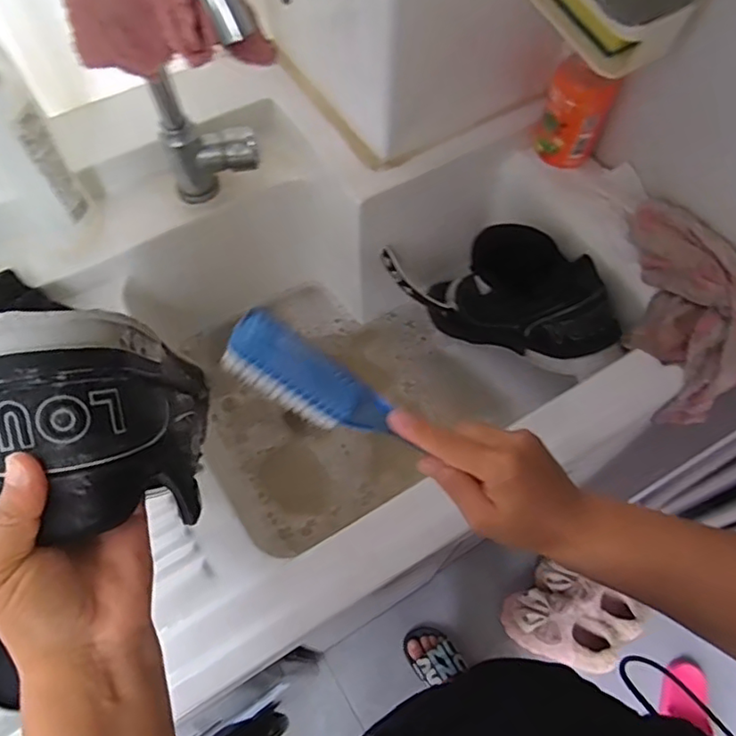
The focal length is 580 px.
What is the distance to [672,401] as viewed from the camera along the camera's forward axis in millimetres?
551

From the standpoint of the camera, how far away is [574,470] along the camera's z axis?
602mm

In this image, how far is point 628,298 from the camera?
605 mm

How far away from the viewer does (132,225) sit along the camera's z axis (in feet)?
2.119

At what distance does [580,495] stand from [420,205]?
1.325ft

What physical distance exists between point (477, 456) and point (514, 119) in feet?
1.455

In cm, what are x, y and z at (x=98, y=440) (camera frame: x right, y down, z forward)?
(-12.8, 3.5, 27.7)

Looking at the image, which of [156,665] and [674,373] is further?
[674,373]

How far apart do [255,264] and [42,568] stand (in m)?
0.505

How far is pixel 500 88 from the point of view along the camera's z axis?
0.622m

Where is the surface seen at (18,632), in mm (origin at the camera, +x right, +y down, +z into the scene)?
(-158, 119, 259)

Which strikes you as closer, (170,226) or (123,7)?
(123,7)

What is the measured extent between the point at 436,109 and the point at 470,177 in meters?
0.095

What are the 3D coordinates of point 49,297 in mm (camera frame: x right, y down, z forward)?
(-322, -71, 597)

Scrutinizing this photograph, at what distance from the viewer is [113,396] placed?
0.937ft

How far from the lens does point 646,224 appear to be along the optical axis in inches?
23.36

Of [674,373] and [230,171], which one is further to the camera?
[230,171]

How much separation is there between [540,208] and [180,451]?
0.494 m

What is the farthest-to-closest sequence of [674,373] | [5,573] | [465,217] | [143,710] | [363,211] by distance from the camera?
[465,217] > [363,211] > [674,373] > [143,710] > [5,573]

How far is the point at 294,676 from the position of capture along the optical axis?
1.178 meters

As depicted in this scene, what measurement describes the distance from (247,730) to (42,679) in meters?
0.631

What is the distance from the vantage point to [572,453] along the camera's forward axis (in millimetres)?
604

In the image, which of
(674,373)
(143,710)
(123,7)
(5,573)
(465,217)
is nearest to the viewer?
(5,573)
